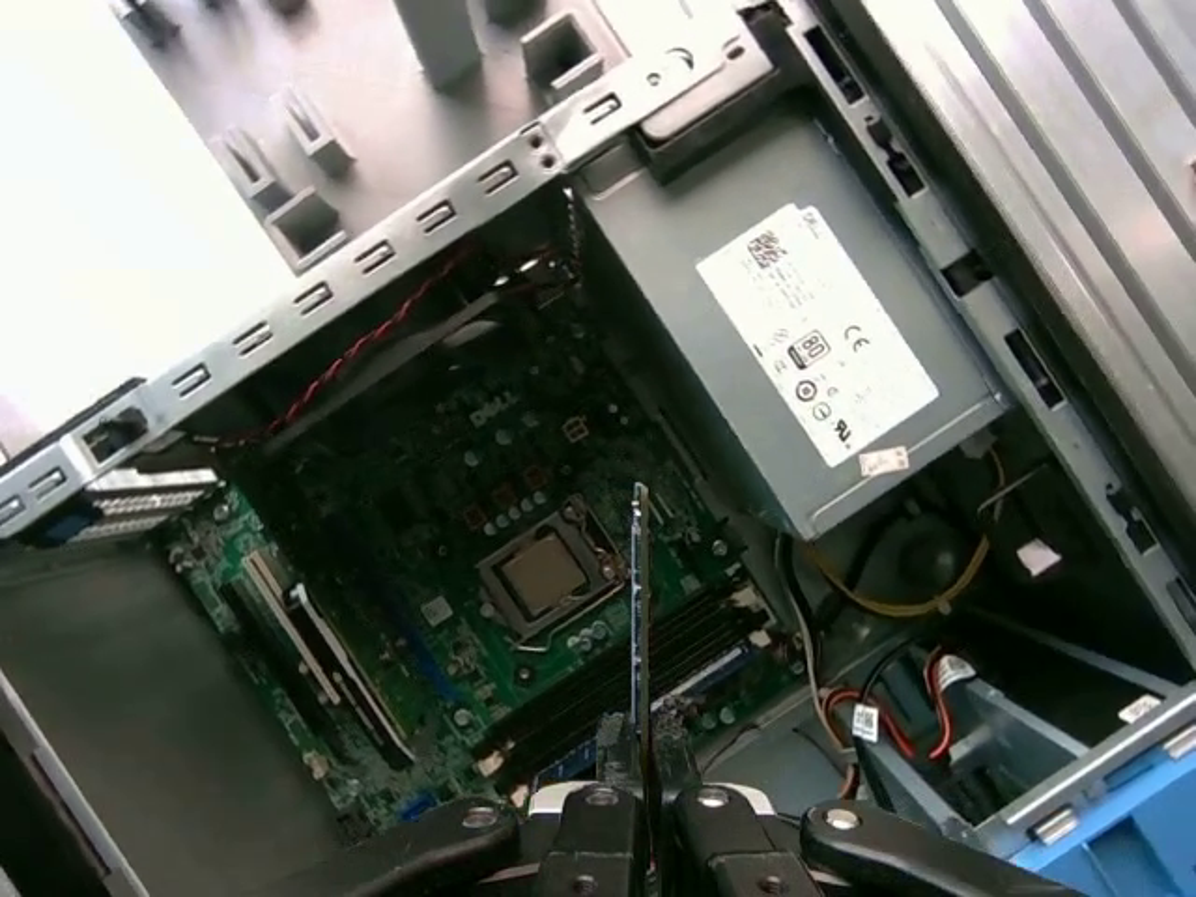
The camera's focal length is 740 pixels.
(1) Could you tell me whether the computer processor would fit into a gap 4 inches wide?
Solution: yes
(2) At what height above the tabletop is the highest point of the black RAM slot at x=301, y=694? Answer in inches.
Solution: Its top is 0.9 inches up.
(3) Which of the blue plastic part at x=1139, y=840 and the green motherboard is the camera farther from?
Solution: The green motherboard.
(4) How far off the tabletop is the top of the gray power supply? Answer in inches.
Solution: Its top is 6.1 inches up.
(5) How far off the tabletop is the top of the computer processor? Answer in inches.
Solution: Its top is 0.7 inches up.
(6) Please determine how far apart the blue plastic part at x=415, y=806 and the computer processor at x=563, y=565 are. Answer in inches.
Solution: The distance is about 5.6 inches.
